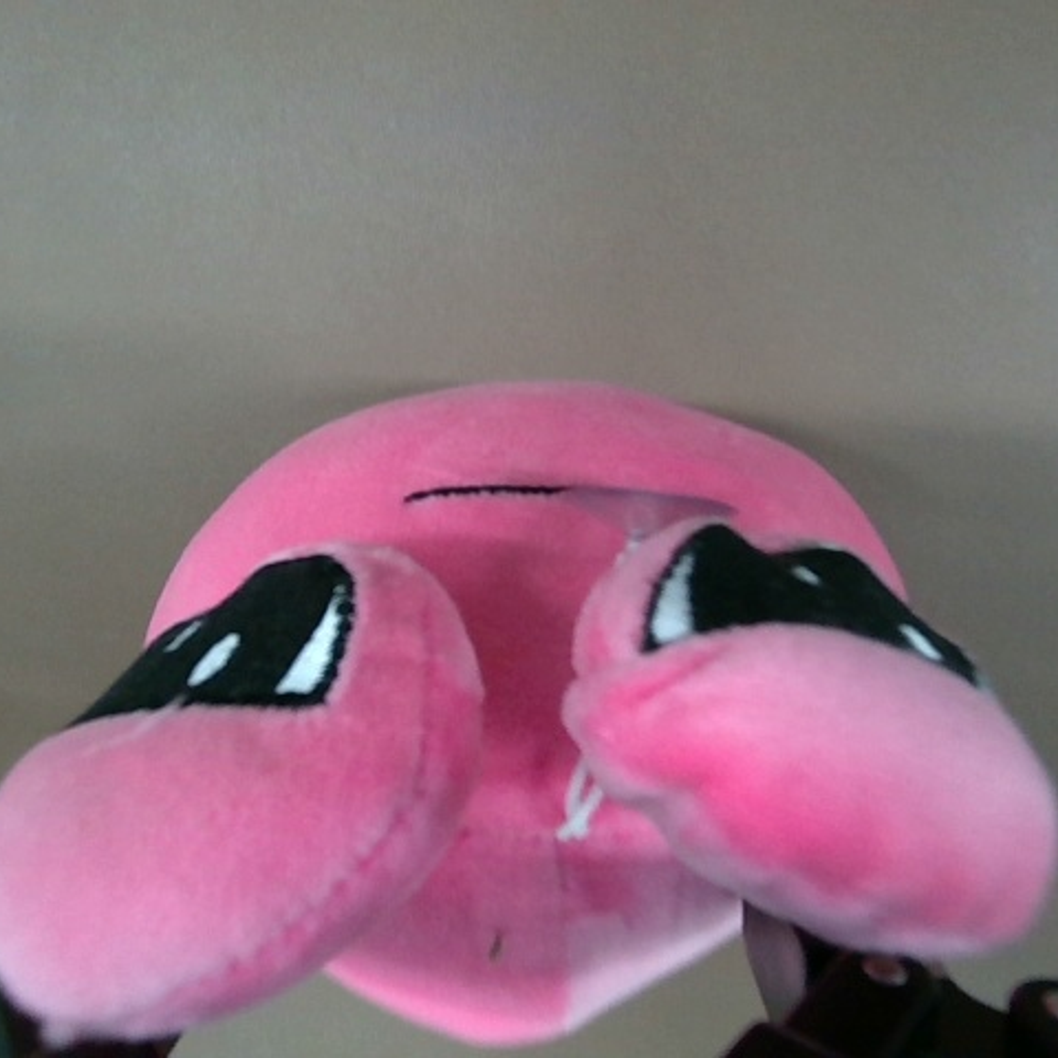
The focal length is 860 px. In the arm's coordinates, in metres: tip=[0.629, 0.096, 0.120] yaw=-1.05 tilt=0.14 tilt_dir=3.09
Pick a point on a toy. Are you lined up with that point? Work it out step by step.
Toy: pixel (594, 765)
Spot straight below the gripper: (550, 626)
Gap right in the picture: about 0.019 m
Gap up in the picture: about 0.033 m (as if seen from straight overhead; perspective puts the point's pixel below the landing spot)
Picture right, in the arm's axes = (cos(yaw), sin(yaw)) = (cos(-1.05), sin(-1.05)) = (0.498, -0.867)
Picture up, in the arm's axes = (-sin(yaw), cos(yaw)) = (0.867, 0.498)
Move = gap right * picture right + gap up * picture up = 0.019 * (0.498, -0.867) + 0.033 * (0.867, 0.498) = (0.038, 0.000) m
Goal = tip + move = (0.629, 0.096) + (0.038, 0.000) = (0.667, 0.096) m
Length of the move = sqrt(0.038^2 + 0.000^2) = 0.038 m
Lined up (within 0.02 m)? 0.038 >= 0.02, so no
